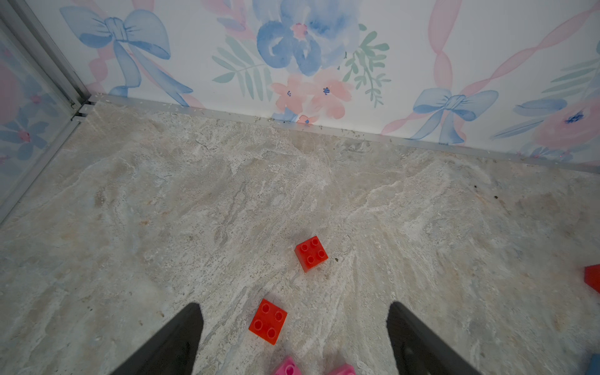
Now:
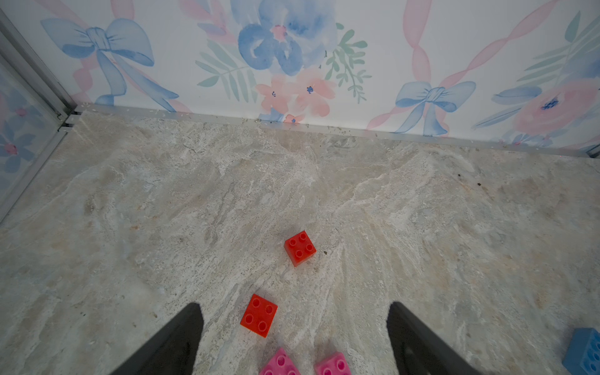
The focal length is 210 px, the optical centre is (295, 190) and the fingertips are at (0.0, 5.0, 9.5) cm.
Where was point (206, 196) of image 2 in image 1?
[217, 194]
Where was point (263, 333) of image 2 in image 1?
[272, 341]
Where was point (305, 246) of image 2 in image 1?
[317, 252]
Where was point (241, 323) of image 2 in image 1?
[250, 328]
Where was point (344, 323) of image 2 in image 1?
[354, 334]
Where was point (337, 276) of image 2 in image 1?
[348, 285]
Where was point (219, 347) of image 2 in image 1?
[226, 351]
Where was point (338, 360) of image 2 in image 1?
[349, 373]
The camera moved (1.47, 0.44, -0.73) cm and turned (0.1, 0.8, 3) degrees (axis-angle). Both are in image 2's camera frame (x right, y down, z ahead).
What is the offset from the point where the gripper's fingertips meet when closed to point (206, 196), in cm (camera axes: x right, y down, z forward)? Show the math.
Same point in image 1: (217, 194)
Lens distortion: small
With the camera's turn undone = (217, 194) rotated by (-0.1, -0.8, -3) degrees = (214, 199)
Disparity in x = 214 - 206 = 8 px, too small to triangulate
Estimated depth ≈ 31.7 cm
Right of the camera = (x - centre x) * depth / focal length = (206 - 295) * 31.7 / 210 = -13.4 cm
Down from the camera = (y - centre y) * depth / focal length = (196 - 190) * 31.7 / 210 = 0.9 cm
From the fingertips = (right, down, depth) - fingertips = (-13.4, 0.9, 31.7) - (0.0, 5.0, 9.5) = (-13.4, -4.1, 22.2) cm
Between the fingers? no
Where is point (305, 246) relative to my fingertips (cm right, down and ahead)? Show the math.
Same point in image 1: (317, 252)
Lens distortion: small
With the camera's turn undone = (317, 252) rotated by (-0.1, -0.8, -3) degrees = (317, 251)
Disparity in x = 317 - 305 = 12 px
Pixels from centre = 317 - 295 = 22 px
Depth = (focal length * move right - pixels from centre * move ahead) / disparity = (210 * 1.47 - 22 * (-0.73)) / 12 = (308.7 - (-16.06)) / 12 = 324.76 / 12 = 27.1 cm
Right of the camera ≈ 1.3 cm
Down from the camera ≈ 6.7 cm
From the fingertips = (right, down, depth) - fingertips = (1.3, 6.7, 27.1) - (0.0, 5.0, 9.5) = (1.3, 1.7, 17.6) cm
Between the fingers? no
